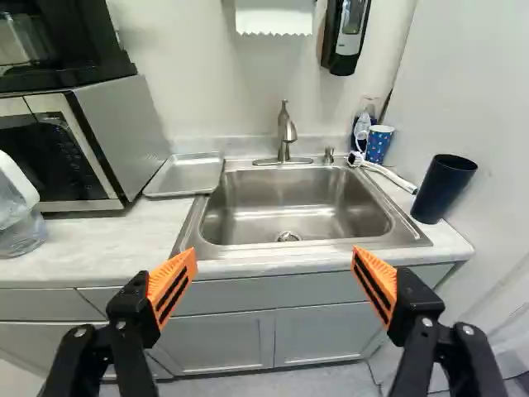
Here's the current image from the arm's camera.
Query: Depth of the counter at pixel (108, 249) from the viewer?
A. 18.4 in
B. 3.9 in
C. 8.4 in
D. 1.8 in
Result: A
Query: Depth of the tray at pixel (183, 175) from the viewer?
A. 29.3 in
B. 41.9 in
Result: A
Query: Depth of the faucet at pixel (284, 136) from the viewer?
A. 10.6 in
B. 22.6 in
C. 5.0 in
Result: B
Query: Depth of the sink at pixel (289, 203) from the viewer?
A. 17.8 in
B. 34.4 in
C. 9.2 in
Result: B
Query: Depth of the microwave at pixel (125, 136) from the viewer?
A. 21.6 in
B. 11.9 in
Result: A
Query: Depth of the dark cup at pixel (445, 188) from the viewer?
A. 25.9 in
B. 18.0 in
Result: B
